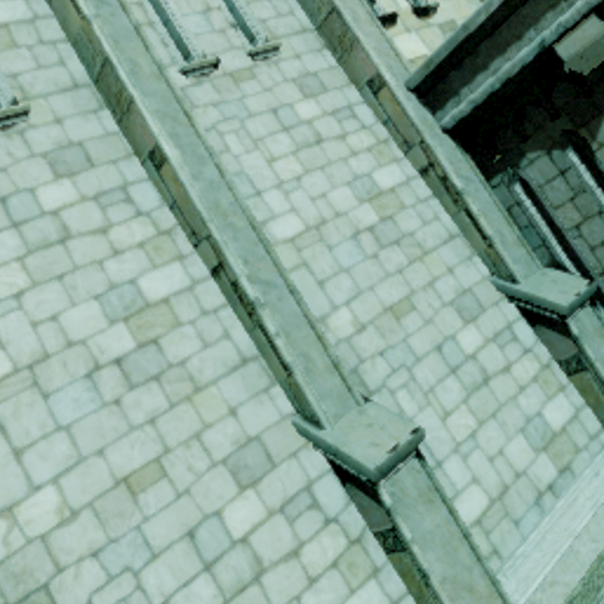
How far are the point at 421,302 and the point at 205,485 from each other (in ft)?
10.2

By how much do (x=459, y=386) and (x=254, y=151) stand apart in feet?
11.0

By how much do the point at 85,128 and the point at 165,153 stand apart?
975 millimetres

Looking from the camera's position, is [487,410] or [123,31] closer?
[123,31]

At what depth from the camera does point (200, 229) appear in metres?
7.19

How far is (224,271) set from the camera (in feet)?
23.6

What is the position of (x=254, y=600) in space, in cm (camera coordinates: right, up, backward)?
(-34, -225, -647)

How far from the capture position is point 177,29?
8416mm

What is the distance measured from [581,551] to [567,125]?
431 cm

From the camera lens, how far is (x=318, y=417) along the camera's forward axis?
22.9ft

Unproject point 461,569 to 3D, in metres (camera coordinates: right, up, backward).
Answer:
(1.37, -2.18, -6.81)

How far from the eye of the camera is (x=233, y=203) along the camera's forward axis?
7292 mm

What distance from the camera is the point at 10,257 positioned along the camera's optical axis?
6.66 meters

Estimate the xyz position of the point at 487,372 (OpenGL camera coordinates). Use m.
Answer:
(2.04, -0.71, -8.37)

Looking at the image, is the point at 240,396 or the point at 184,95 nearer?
the point at 240,396

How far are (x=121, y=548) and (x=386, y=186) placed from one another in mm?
4763

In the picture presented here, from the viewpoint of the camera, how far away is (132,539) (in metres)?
6.26

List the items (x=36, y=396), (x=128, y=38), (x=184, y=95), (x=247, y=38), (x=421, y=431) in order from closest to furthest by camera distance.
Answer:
(x=36, y=396), (x=421, y=431), (x=128, y=38), (x=184, y=95), (x=247, y=38)

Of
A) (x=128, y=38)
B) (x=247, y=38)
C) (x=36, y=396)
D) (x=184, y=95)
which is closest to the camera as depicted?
(x=36, y=396)

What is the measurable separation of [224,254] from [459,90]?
3660 mm

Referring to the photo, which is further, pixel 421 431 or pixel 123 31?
pixel 123 31

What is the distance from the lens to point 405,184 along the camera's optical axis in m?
9.00

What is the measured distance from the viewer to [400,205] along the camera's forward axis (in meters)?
8.82
